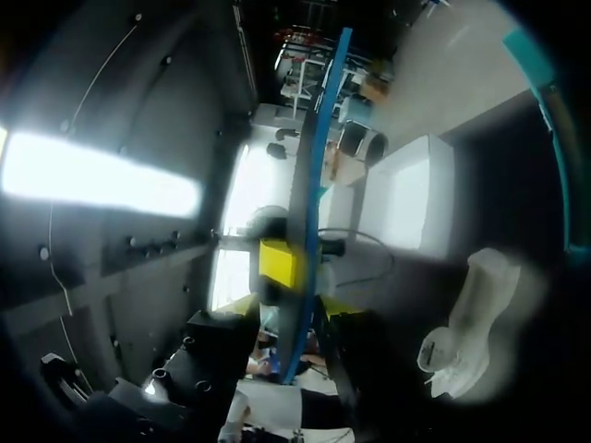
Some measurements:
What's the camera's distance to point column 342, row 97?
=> about 338 centimeters
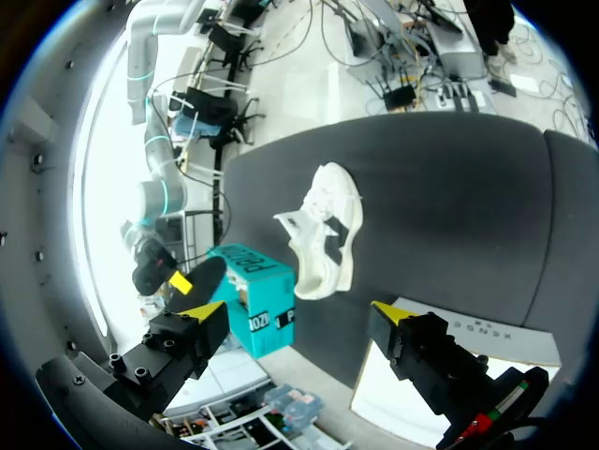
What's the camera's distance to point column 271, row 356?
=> about 232 centimeters
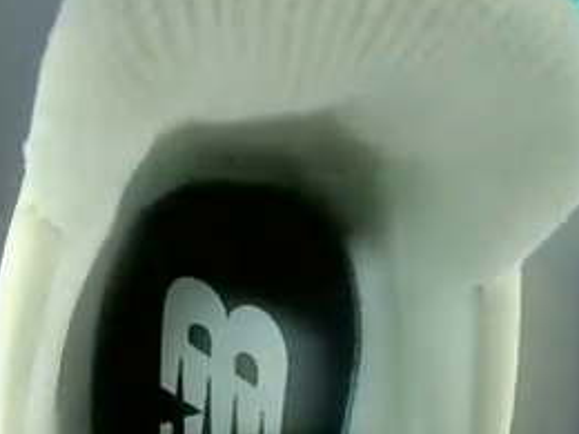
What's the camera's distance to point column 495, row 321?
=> about 8 centimeters
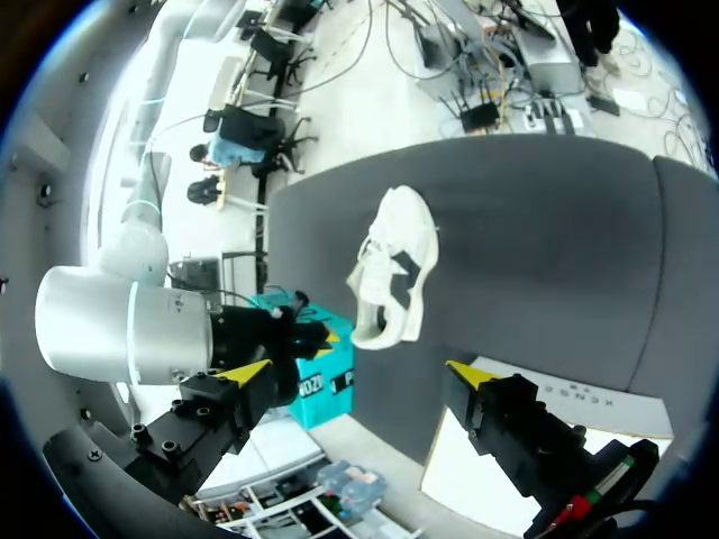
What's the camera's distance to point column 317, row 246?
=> about 68 centimeters
